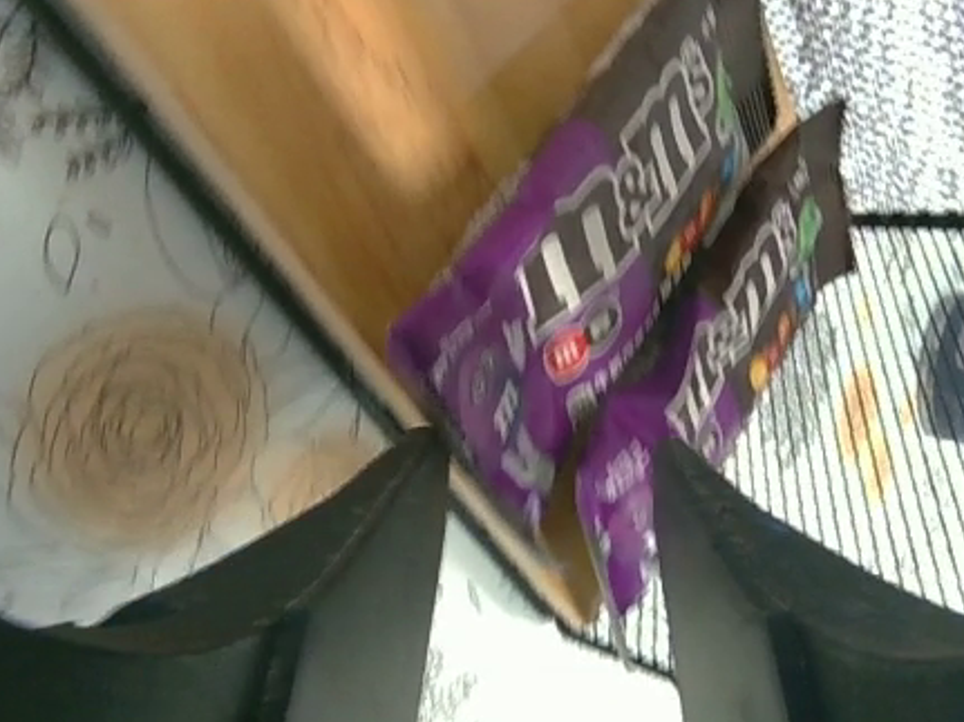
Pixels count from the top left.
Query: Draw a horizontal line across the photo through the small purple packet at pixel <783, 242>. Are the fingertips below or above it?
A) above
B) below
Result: B) below
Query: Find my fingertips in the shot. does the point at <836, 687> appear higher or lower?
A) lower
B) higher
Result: A) lower
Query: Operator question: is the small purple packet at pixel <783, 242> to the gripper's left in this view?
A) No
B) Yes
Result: A) No
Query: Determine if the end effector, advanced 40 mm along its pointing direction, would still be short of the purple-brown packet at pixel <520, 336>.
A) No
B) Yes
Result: A) No
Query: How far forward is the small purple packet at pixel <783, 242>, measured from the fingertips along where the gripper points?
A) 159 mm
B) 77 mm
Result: B) 77 mm
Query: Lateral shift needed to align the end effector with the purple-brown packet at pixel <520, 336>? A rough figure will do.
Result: 5 mm to the left
